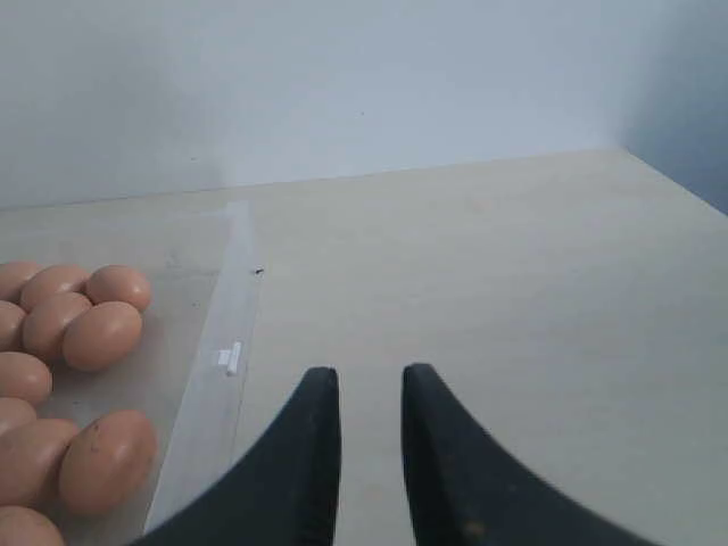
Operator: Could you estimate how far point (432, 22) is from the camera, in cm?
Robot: 62.5 centimetres
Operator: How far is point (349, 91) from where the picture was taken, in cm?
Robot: 65.6 centimetres
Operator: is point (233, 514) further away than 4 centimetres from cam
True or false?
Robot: true
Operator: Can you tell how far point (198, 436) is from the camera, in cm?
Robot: 30.3 centimetres
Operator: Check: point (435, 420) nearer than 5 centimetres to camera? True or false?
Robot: false
